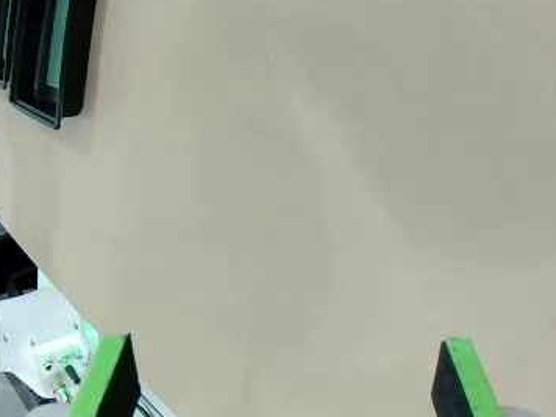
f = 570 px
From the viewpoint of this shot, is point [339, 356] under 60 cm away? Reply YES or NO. YES
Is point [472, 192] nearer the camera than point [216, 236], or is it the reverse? point [472, 192]
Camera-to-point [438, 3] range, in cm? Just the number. 25.1
